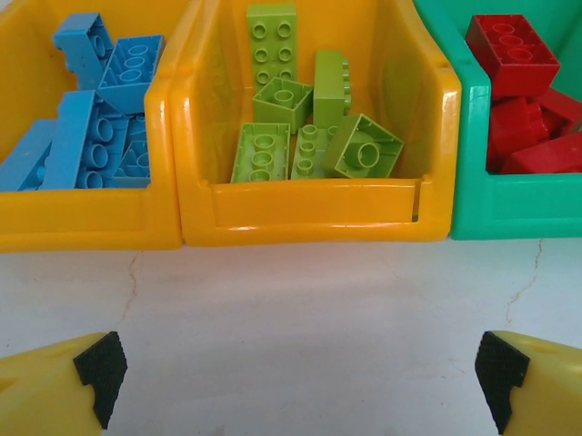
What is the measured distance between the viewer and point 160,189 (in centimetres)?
15.3

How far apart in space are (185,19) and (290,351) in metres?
0.185

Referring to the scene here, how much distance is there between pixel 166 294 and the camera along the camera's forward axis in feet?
0.580

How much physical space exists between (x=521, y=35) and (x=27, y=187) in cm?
29.6

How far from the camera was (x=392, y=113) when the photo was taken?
0.214 meters

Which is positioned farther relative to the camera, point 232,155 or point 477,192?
point 232,155

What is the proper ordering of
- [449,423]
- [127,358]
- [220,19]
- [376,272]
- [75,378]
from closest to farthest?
[75,378]
[449,423]
[127,358]
[376,272]
[220,19]

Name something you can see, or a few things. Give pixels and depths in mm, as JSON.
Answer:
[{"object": "green bin", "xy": [509, 213], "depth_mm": 153}]

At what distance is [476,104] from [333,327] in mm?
113

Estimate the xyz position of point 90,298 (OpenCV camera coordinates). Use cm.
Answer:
(-10.0, 4.0, 17.7)

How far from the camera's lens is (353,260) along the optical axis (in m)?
0.185

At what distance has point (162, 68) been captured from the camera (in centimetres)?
16.2

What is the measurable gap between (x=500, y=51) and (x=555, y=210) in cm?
11.0

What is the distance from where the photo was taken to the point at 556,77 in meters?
0.247

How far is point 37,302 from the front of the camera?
0.177 m

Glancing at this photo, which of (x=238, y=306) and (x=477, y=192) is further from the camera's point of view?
(x=238, y=306)

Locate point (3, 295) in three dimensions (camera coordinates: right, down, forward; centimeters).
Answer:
(-14.6, 4.0, 18.0)

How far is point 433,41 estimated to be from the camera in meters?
0.176
